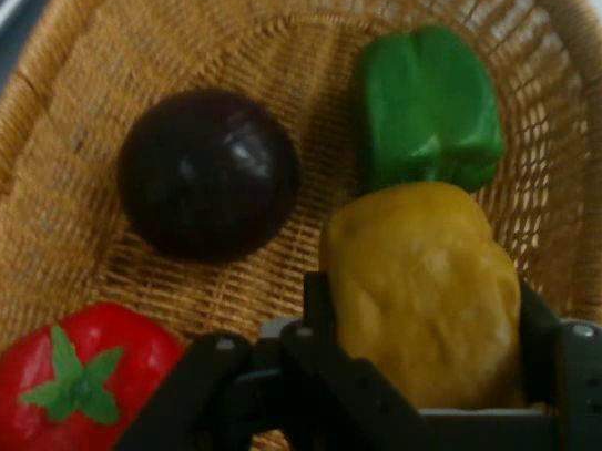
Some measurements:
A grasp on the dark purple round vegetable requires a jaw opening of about 3.0 inches.
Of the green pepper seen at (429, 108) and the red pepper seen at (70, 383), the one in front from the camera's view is the red pepper.
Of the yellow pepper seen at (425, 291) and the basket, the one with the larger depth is the basket.
